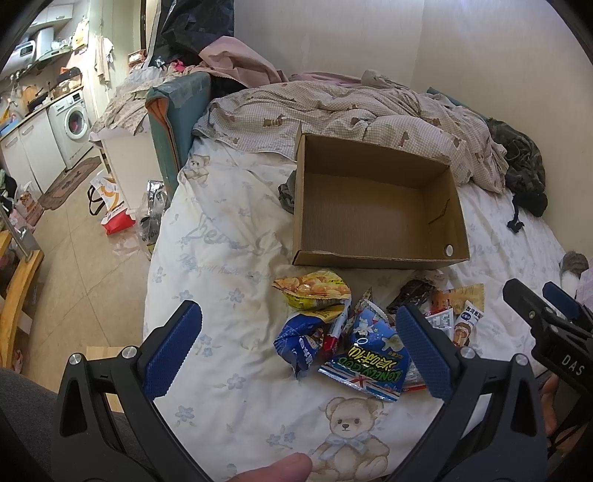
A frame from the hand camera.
> Which is more close to camera, the yellow bag at (315, 287) or the open empty cardboard box at (374, 219)?
The yellow bag.
> Is distance camera to pixel (314, 149) smaller than 20 in?
Yes.
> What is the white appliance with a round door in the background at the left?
It is a front-loading washing machine.
> depth of the crumpled blue bag at (300, 339)
8.9 in.
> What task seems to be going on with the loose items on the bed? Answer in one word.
Packing
> Tell me the distance between pixel (371, 157) and the crumpled blue bag at (300, 339).
11.9 in.
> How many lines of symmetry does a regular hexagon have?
A regular hexagon has six lines of symmetry.
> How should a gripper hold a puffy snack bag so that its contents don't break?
Gently, without squeezing hard
